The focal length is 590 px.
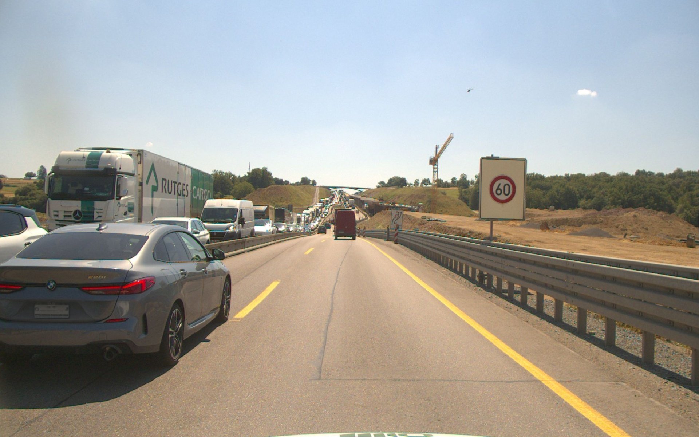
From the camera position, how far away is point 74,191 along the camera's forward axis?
22418mm

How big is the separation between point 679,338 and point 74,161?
2081 cm

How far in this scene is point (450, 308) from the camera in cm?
1054

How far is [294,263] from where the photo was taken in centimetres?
2094

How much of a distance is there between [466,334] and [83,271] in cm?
520

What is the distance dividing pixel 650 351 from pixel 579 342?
119 cm

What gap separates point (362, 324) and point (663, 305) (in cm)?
404

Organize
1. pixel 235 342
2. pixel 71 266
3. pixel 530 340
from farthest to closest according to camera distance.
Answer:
1. pixel 530 340
2. pixel 235 342
3. pixel 71 266

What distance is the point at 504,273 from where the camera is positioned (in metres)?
12.9

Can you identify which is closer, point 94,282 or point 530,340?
point 94,282

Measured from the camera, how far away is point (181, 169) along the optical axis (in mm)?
29722

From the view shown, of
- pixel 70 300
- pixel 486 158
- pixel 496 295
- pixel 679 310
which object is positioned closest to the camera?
pixel 70 300

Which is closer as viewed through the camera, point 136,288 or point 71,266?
point 71,266

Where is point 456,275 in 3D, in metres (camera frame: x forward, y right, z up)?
(17.73, 3.05, -1.73)

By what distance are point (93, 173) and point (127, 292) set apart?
60.3ft

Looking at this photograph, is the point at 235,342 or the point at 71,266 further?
the point at 235,342

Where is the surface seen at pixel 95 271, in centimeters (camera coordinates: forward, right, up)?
(470, -208, -43)

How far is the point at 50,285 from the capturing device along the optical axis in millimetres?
4289

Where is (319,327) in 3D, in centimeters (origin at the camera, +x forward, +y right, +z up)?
(845, -51, -154)

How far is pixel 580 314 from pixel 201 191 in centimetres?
2689

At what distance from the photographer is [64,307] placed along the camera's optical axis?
4410mm

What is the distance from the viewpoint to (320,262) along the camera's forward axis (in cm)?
2118

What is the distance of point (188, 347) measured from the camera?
276 inches
